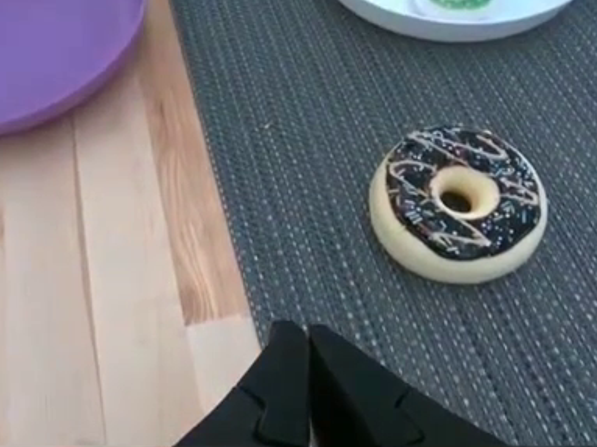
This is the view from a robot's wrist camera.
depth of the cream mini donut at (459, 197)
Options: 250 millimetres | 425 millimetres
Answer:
250 millimetres
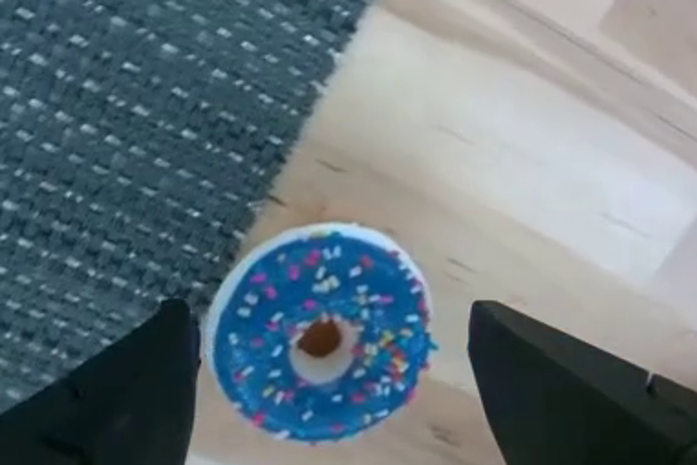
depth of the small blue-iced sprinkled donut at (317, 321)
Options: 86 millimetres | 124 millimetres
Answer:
124 millimetres
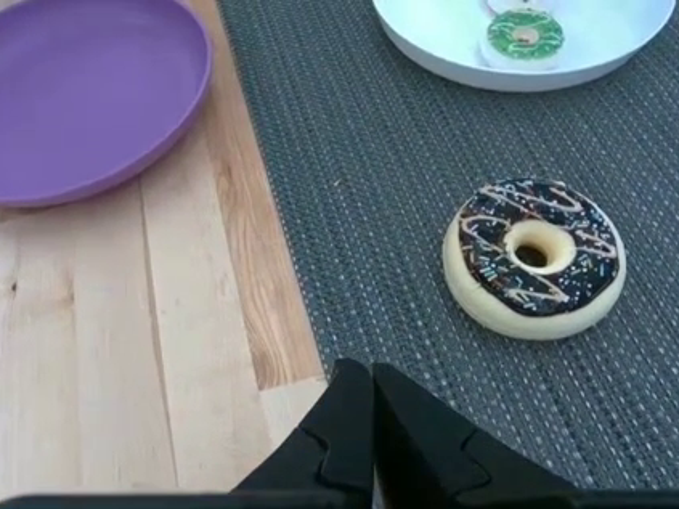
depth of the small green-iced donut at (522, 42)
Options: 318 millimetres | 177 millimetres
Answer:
318 millimetres
